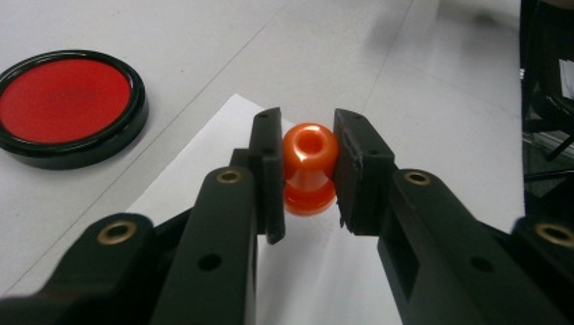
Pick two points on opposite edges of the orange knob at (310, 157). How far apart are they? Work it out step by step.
True size ≈ 3.2 cm
Endpoints: (310, 123), (310, 214)
Apparent size = 214 - 123 = 91 px
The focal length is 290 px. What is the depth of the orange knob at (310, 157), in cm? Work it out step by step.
Distance from the camera = focal length * true size / apparent size = 290 * 3.2 / 91 = 10.2 cm
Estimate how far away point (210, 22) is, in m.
0.21
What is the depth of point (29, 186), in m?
0.13
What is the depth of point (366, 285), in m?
0.13
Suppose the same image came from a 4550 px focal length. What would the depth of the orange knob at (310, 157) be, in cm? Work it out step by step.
Distance from the camera = focal length * true size / apparent size = 4550 * 3.2 / 91 = 160.0 cm
